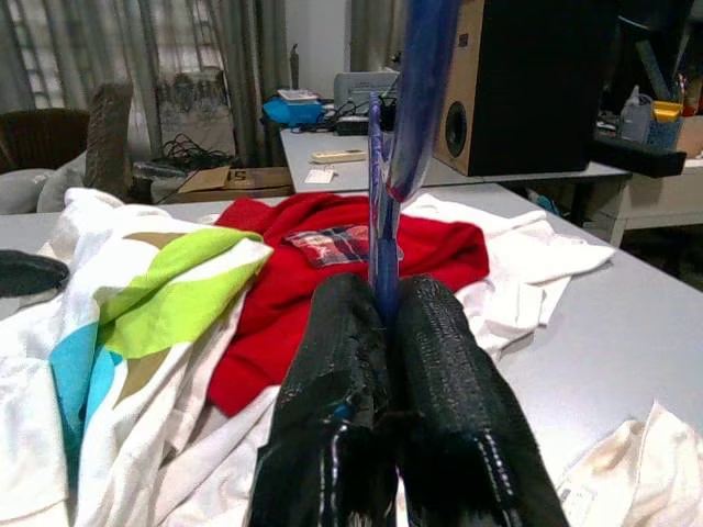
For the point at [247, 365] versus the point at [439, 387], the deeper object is the point at [247, 365].
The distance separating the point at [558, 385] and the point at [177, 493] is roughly 10.9 inches.
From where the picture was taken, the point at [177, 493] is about 9.3 inches away.
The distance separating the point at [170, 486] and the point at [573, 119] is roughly 37.0 inches.
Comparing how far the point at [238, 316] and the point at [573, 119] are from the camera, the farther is the point at [573, 119].
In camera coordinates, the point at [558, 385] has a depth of 13.5 inches.
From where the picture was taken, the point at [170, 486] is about 9.4 inches away.
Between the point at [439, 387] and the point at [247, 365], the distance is 9.8 inches.
